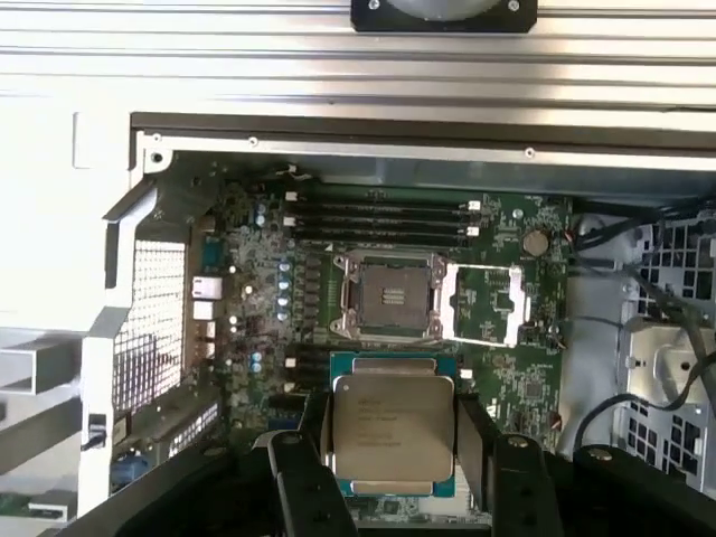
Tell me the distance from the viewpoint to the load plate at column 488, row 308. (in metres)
That's 0.370 metres.

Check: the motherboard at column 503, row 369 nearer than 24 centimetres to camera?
Nope

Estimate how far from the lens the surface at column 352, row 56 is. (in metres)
It's roughly 0.387 metres from the lens.

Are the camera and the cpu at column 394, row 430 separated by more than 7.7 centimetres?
Yep

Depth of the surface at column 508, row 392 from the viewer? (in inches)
14.7 inches.

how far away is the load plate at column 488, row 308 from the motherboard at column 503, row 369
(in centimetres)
It comes to 5.4 centimetres.

